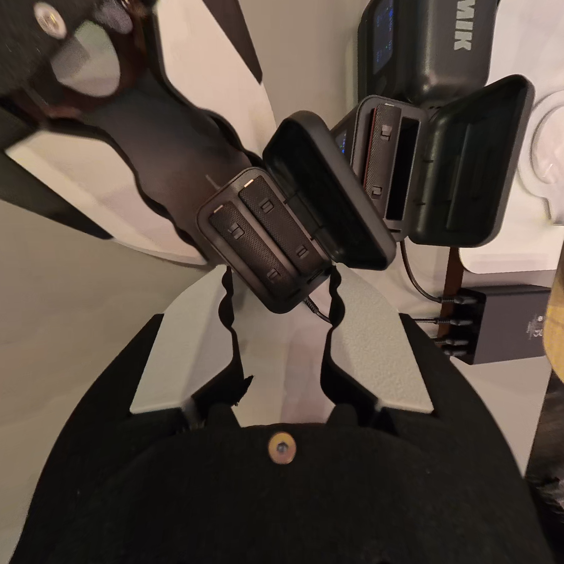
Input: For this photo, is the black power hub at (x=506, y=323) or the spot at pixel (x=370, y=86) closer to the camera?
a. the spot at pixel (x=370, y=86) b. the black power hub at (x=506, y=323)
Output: a
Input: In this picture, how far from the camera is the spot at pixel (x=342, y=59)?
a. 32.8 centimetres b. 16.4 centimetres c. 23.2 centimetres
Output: b
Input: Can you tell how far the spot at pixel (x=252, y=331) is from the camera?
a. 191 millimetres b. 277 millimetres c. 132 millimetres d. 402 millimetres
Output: a
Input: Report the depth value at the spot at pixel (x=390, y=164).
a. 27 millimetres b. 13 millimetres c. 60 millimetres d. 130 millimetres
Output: d
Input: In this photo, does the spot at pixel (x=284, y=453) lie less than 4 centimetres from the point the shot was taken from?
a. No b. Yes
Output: a
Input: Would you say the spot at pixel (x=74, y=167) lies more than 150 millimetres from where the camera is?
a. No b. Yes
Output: a
